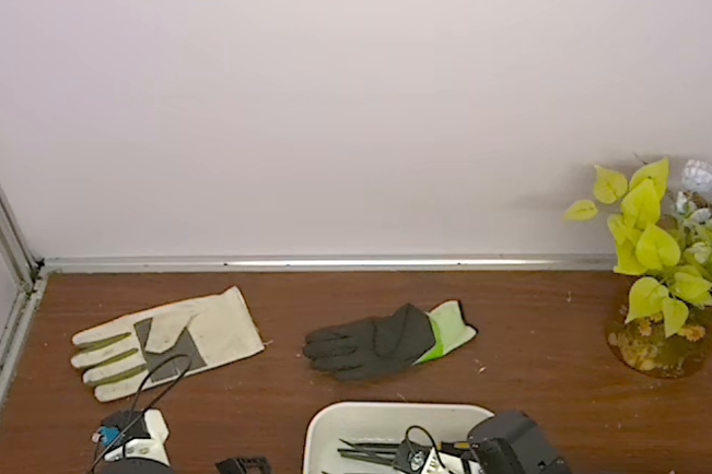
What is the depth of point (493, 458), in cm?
71.2
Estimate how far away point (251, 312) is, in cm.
118.7
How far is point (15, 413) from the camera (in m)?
1.103
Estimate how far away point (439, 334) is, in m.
1.140
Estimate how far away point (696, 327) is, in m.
1.022
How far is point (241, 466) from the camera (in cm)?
68.7
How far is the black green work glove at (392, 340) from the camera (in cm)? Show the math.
Opposite edges: (312, 360), (471, 320)
Actual size ≈ 24.4 cm
Apparent size = sqrt((471 - 312)^2 + (360 - 320)^2) = 164 px
Focal length ≈ 790 px
Depth = focal length * actual size / apparent size = 790 * 24.4 / 164 = 117.5 cm
